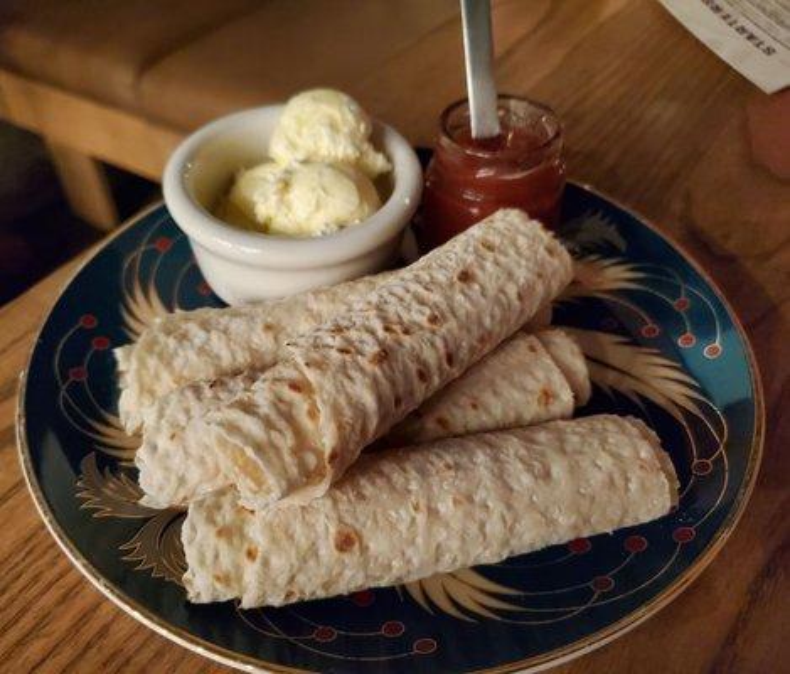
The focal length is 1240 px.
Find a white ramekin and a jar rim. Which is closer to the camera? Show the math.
White ramekin: at (278, 255), depth ≈ 39.5 cm
Jar rim: at (499, 105), depth ≈ 44.7 cm
Depths: 39.5 < 44.7
Answer: white ramekin
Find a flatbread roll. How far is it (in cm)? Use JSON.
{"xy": [432, 513], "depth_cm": 34.7}
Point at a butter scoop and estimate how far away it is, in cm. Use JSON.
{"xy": [298, 199], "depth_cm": 40.8}
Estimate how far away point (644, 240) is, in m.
0.447
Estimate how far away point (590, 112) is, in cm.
54.3
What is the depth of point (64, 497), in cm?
35.8
